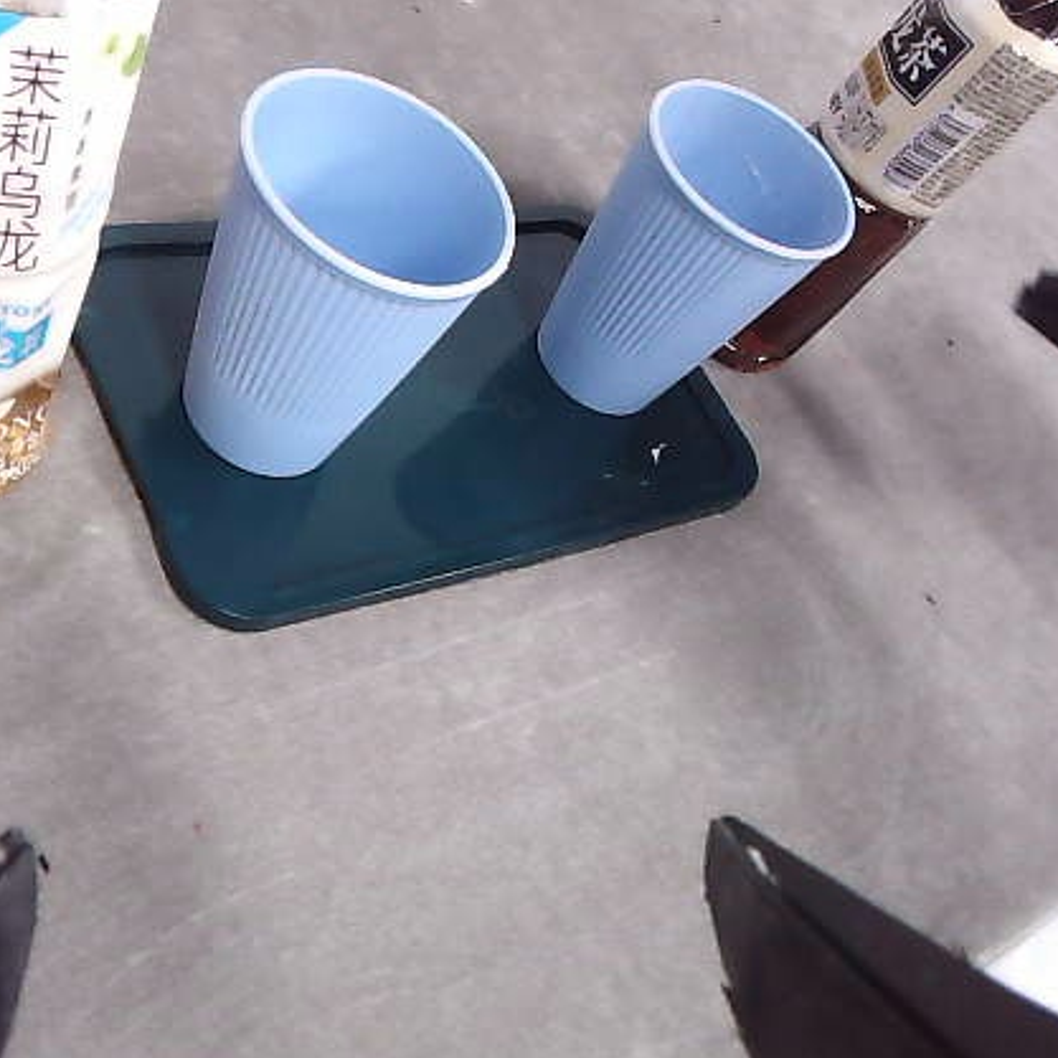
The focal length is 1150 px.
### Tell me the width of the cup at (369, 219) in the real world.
7.4 centimeters

